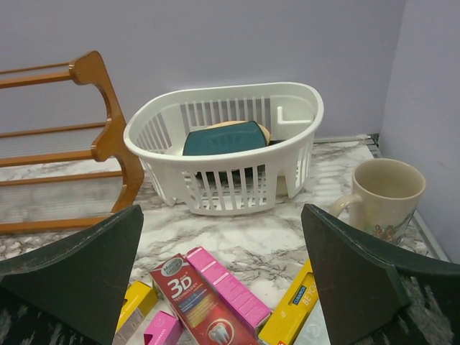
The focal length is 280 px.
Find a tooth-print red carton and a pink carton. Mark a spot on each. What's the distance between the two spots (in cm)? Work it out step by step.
Tooth-print red carton: pixel (211, 323), depth ≈ 35.4 cm
Pink carton: pixel (253, 313), depth ≈ 36.5 cm
Offset across the image ≈ 5.4 cm
Depth offset = 36.5 − 35.4 = 1.1 cm
Total distance = √(offset across the image² + depth offset²) = √(5.4² + 1.1²) = 5.5 cm
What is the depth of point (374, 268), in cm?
7.3
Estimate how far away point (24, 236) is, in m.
0.59
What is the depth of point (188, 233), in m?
0.54
